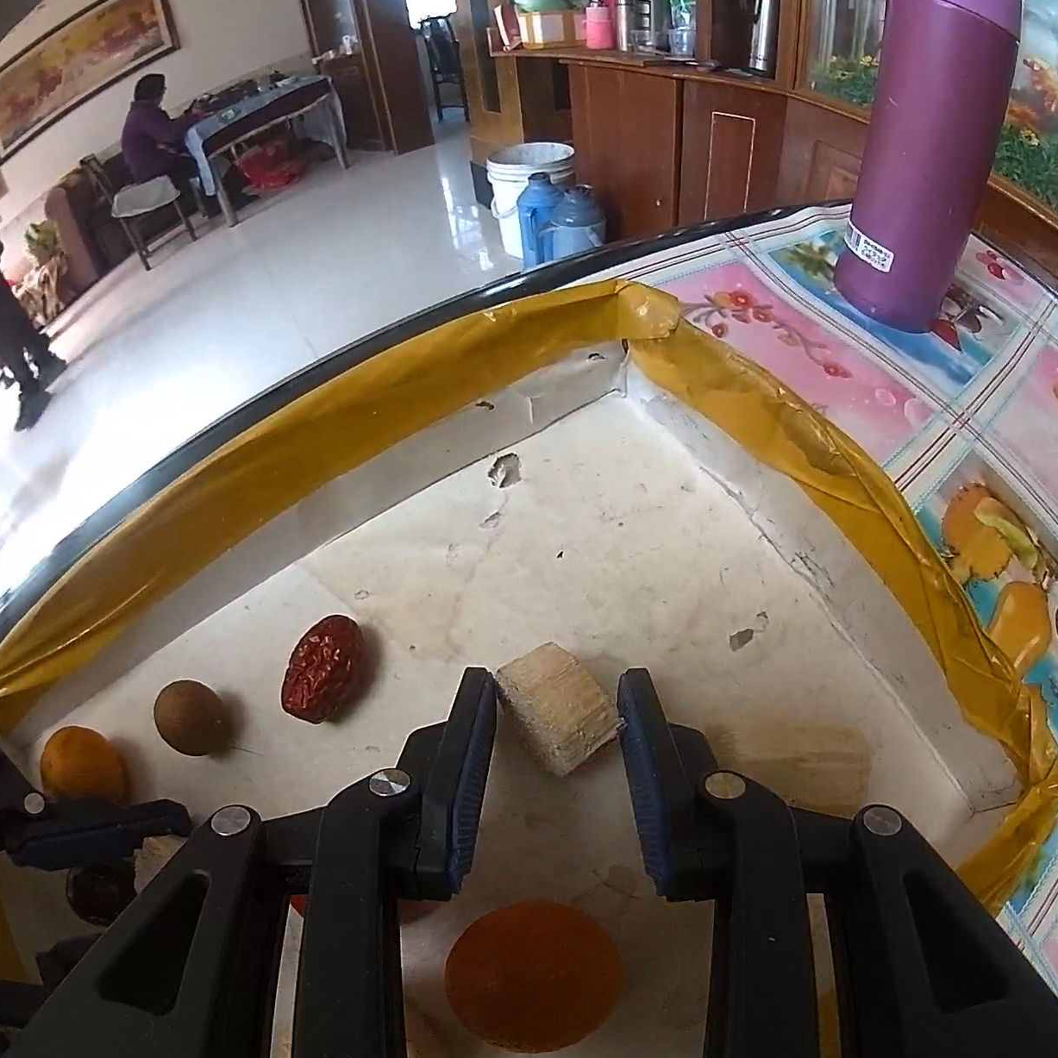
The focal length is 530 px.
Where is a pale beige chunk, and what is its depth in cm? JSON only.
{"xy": [565, 716], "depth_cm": 10.4}
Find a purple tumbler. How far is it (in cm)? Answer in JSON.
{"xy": [896, 268], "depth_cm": 18.5}
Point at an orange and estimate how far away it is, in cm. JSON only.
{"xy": [532, 976], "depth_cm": 7.3}
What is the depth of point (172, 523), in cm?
11.9
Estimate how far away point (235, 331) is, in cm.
164.9
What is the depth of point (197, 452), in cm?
18.8
